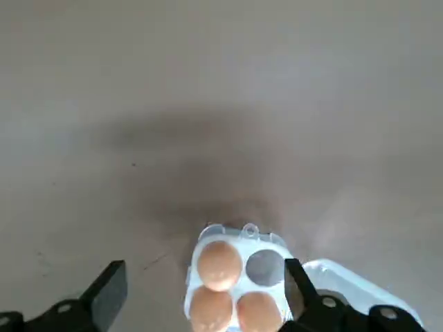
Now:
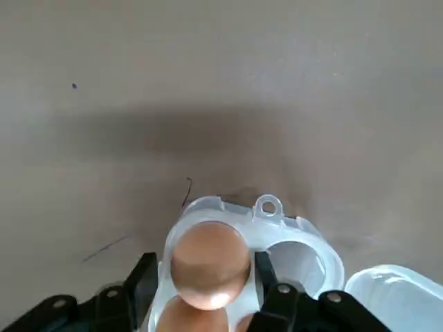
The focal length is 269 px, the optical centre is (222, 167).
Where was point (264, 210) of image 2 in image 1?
[248, 233]
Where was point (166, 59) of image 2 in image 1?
[184, 145]
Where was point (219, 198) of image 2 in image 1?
[221, 225]
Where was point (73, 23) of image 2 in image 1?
[126, 128]
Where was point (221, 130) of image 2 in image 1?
[219, 185]
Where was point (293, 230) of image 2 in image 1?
[266, 243]
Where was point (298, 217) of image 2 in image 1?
[271, 233]
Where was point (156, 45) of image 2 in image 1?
[177, 138]
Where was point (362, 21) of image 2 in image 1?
[297, 119]
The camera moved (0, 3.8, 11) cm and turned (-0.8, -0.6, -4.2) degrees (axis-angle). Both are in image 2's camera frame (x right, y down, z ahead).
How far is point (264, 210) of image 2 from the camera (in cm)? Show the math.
Same point in image 1: (248, 233)
Lens distortion: small
Without the rotation = (248, 233) rotated by (0.8, 0.6, 4.2) degrees = (246, 231)
Shift in y = 231 - 210 = 21 px
Pixels from centre = 231 - 167 = 64 px
Depth = (focal length * move down - pixels from centre * move ahead) / shift = (269 * 3.8 - 64 * 11) / 21 = (1022.2 - 704) / 21 = 318.2 / 21 = 15.2 cm
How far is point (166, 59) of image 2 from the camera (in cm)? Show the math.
Same point in image 1: (184, 145)
Lens distortion: small
Without the rotation = (184, 145) rotated by (0.8, 0.6, 4.2) degrees = (189, 139)
Shift in y = 139 - 59 = 80 px
Pixels from centre = 139 - 167 = -28 px
Depth = (focal length * move down - pixels from centre * move ahead) / shift = (269 * 3.8 - (-28) * 11) / 80 = (1022.2 - (-308)) / 80 = 1330.2 / 80 = 16.6 cm
